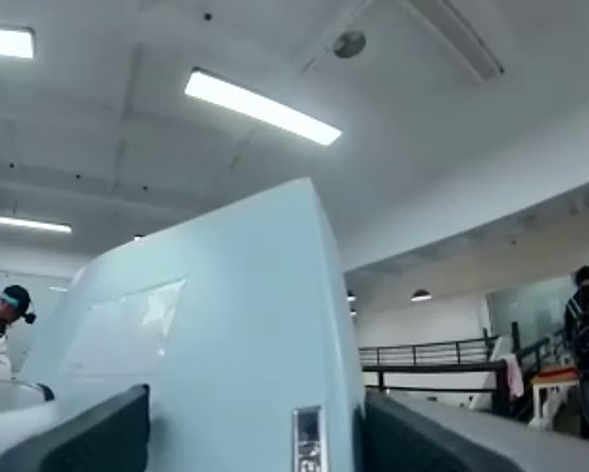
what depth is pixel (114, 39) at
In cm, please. 202.3 centimeters
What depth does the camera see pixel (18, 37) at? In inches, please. 41.0 inches
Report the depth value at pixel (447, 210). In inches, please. 109.3 inches
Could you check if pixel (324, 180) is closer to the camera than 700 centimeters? yep
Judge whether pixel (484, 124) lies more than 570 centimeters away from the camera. nope
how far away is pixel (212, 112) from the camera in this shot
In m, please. 3.099 meters
